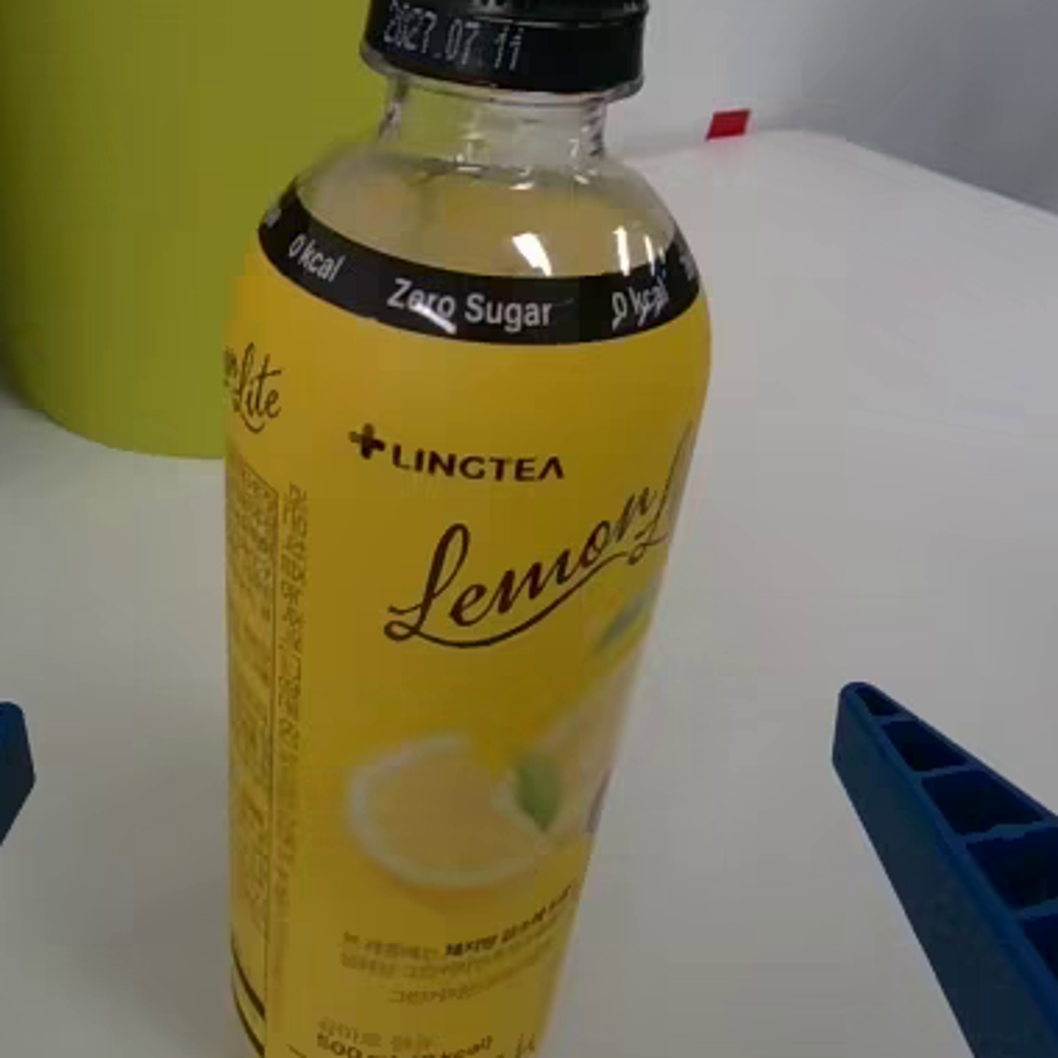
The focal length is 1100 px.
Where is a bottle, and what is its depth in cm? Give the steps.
Location: (477, 605)
Opposite edges: (226, 492), (683, 492)
Apparent span = 683 - 226 = 457 px
Physical span ~ 5.8 cm
Depth = focal length * physical span / apparent span = 1100 * 5.8 / 457 = 14.0 cm
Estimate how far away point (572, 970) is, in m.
0.228
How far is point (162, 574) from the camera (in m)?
0.321
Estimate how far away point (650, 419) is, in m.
0.124
